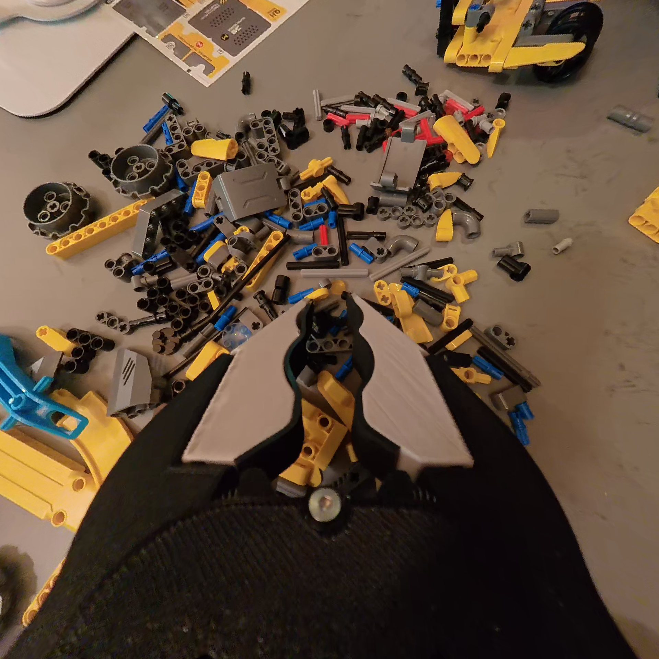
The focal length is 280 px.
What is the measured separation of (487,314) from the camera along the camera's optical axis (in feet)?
0.513

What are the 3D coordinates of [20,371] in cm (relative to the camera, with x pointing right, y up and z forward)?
(-16.1, -2.2, 14.4)

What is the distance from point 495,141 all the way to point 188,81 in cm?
22.0

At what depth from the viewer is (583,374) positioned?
0.481 ft

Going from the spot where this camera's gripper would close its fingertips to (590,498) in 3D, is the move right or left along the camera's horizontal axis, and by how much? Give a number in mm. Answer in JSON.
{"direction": "right", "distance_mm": 126}

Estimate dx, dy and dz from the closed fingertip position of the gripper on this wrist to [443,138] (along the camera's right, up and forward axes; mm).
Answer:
(74, 109, 26)

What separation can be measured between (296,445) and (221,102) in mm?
241

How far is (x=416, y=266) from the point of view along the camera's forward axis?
15.4 cm

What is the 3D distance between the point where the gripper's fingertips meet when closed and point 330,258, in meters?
0.029

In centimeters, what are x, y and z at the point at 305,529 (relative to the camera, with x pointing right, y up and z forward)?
(-0.4, -3.5, 4.9)

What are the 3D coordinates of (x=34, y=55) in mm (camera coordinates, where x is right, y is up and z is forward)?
(-226, 210, 211)

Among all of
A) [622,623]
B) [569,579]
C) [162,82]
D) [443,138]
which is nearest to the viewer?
[569,579]

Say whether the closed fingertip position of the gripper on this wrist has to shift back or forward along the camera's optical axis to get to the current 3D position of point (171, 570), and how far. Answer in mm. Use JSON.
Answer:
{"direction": "back", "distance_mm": 109}

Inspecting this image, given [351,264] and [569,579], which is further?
[351,264]

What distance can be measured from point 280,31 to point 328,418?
0.285m

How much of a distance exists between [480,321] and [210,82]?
251 millimetres

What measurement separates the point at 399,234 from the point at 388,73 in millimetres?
129

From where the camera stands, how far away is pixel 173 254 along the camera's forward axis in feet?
0.537

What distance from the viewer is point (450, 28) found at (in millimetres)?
182

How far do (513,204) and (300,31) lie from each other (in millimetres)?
207

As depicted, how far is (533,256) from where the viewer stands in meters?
0.163

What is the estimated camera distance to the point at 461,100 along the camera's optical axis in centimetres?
18.5

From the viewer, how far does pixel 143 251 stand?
6.54 inches

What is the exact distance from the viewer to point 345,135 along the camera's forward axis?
7.15 inches

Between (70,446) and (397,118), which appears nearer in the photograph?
(70,446)

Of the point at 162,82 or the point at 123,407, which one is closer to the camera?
the point at 123,407

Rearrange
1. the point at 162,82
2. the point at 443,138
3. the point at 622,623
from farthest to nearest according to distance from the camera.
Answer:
the point at 162,82 > the point at 443,138 > the point at 622,623
